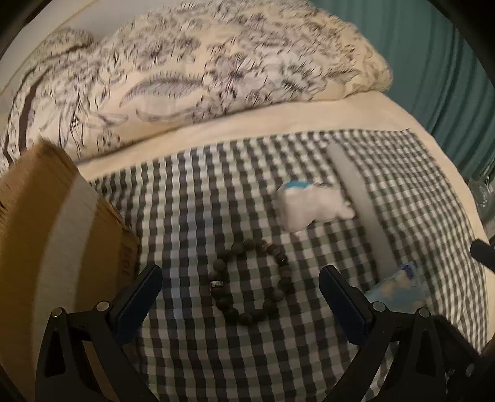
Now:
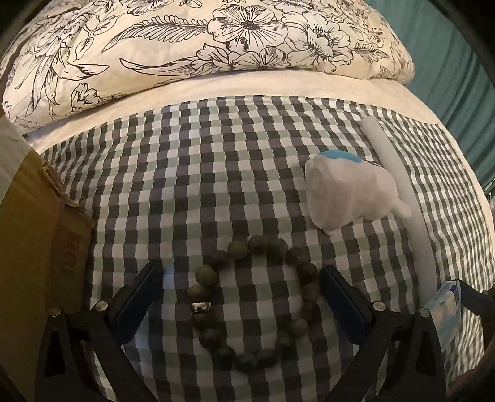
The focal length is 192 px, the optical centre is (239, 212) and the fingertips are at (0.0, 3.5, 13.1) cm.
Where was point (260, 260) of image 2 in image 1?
[251, 254]
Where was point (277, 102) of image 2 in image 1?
[261, 143]
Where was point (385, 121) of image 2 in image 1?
[350, 142]
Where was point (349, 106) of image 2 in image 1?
[318, 135]
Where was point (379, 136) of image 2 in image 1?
[339, 158]
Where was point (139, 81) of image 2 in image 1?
[153, 129]
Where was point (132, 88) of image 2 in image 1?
[148, 134]
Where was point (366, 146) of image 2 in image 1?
[328, 168]
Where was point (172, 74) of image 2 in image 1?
[179, 122]
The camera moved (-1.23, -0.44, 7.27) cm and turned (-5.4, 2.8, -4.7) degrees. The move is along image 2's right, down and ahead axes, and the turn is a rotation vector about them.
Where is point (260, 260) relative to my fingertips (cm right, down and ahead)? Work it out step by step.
Match in image 1: (251, 254)
Lens distortion: small
Without the rotation = (251, 254) rotated by (5.4, -2.8, 4.7) degrees = (239, 236)
Disparity in y = 236 - 260 = -24 px
Pixels from centre = 236 - 212 = 24 px
Depth = (focal length * move down - pixels from centre * move ahead) / disparity = (192 * (-0.44) - 24 * 7.27) / (-24) = (-84.48 - 174.48) / (-24) = -258.96 / (-24) = 10.8 cm
Right of the camera = (x - centre x) * depth / focal length = (260 - 239) * 10.8 / 192 = 1.2 cm
Down from the camera = (y - centre y) * depth / focal length = (260 - 212) * 10.8 / 192 = 2.7 cm
From the fingertips = (right, down, depth) - fingertips = (1.2, 2.7, 10.8) - (0.0, 3.5, 13.1) = (1.2, -0.8, -2.3) cm
Between the fingers? maybe
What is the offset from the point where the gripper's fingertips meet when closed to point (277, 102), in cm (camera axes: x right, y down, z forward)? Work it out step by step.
Match in image 1: (261, 143)
Lens distortion: too large to triangulate
Depth ≈ 16.8 cm
Right of the camera ≈ 3.8 cm
Down from the camera ≈ -11.1 cm
From the fingertips = (right, down, depth) - fingertips = (3.8, -11.1, 16.8) - (0.0, 3.5, 13.1) = (3.8, -14.6, 3.7) cm
Between the fingers? no
